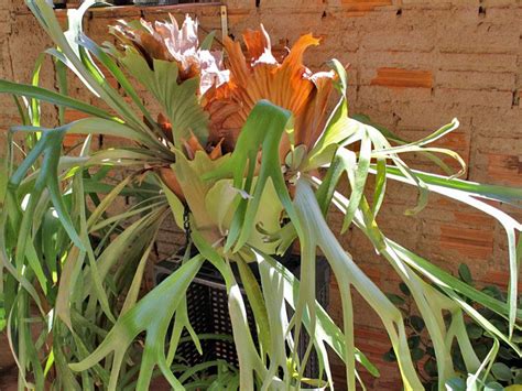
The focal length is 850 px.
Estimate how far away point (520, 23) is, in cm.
227.7
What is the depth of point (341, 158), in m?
1.928
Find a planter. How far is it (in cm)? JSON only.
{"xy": [218, 315], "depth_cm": 235.3}
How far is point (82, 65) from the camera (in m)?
2.122
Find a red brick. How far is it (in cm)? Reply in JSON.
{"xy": [402, 78], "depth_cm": 243.4}
